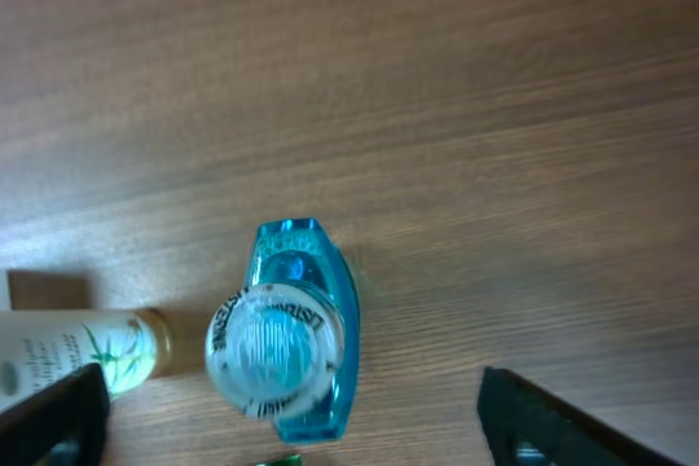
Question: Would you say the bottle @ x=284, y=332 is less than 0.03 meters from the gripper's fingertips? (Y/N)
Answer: Y

